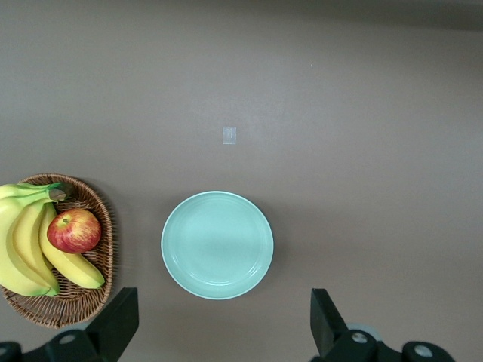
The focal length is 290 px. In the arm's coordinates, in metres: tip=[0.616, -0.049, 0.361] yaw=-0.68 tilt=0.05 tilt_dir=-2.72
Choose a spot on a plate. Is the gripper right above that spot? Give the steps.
Plate: pixel (216, 237)
Going straight down, the gripper lands at: (242, 192)
Offset right in the image ≈ -0.048 m
Offset up in the image ≈ -0.081 m
Image right, in the arm's axes = (cos(yaw), sin(yaw)) = (cos(-0.68), sin(-0.68)) = (0.778, -0.629)
Image up, in the arm's axes = (-sin(yaw), cos(yaw)) = (0.629, 0.778)
Move = offset right · image right + offset up · image up = -0.048 · (0.778, -0.629) + (-0.081) · (0.629, 0.778) = (-0.088, -0.033) m
Goal = tip + move = (0.616, -0.049) + (-0.088, -0.033) = (0.528, -0.082) m
Length of the move = √((-0.088)² + (-0.033)²) = 0.094 m
Lined up (within 0.02 m)? 0.094 ≥ 0.02, so no
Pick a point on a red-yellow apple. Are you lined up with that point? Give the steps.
Red-yellow apple: pixel (74, 231)
Going straight down, the gripper lands at: (242, 192)
Offset right in the image ≈ -0.269 m
Offset up in the image ≈ -0.048 m
Image right, in the arm's axes = (cos(yaw), sin(yaw)) = (cos(-0.68), sin(-0.68)) = (0.778, -0.629)
Image up, in the arm's axes = (-sin(yaw), cos(yaw)) = (0.629, 0.778)
Move = offset right · image right + offset up · image up = -0.269 · (0.778, -0.629) + (-0.048) · (0.629, 0.778) = (-0.239, 0.132) m
Goal = tip + move = (0.616, -0.049) + (-0.239, 0.132) = (0.377, 0.083) m
Length of the move = √((-0.239)² + 0.132²) = 0.273 m
Lined up (within 0.02 m)? 0.273 ≥ 0.02, so no
